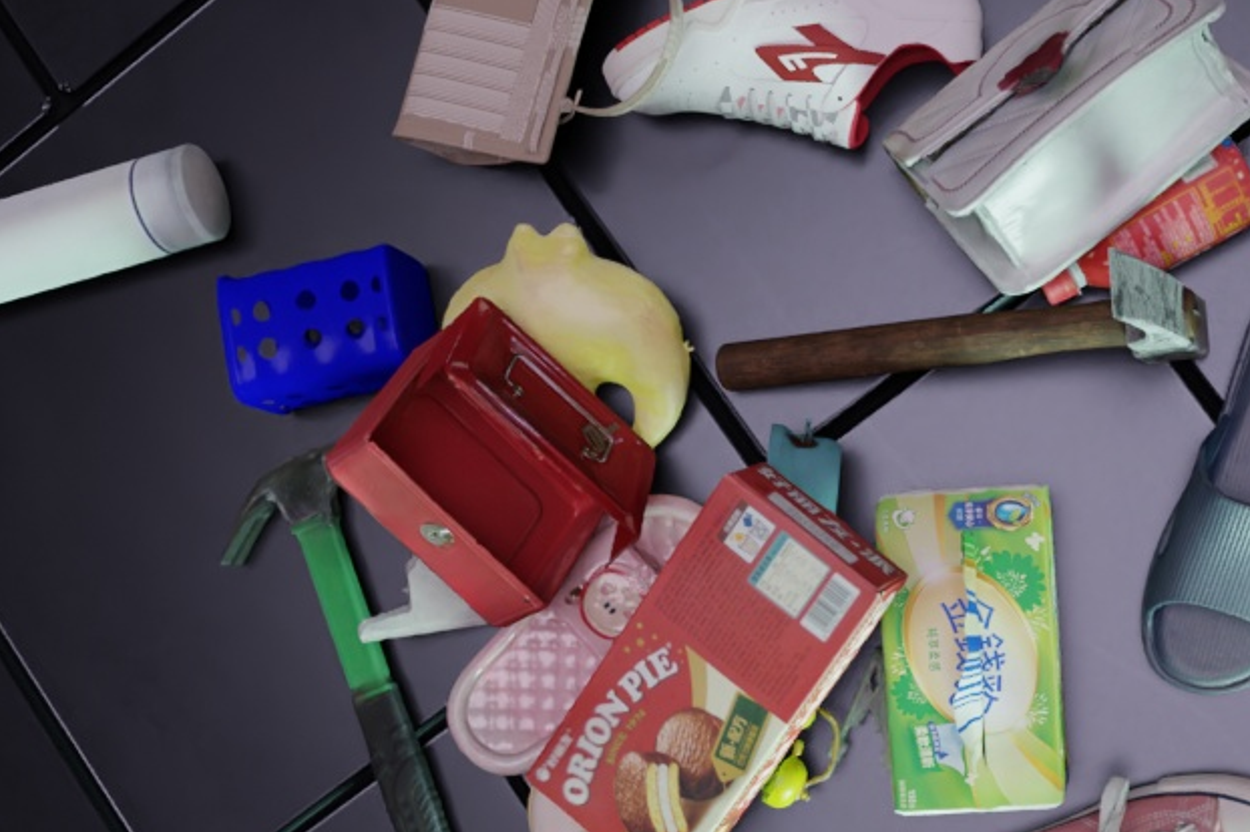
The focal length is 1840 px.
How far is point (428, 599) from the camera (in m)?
1.164
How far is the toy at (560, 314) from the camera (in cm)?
117.0
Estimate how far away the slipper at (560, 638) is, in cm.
116.5
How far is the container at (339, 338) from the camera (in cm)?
118.8
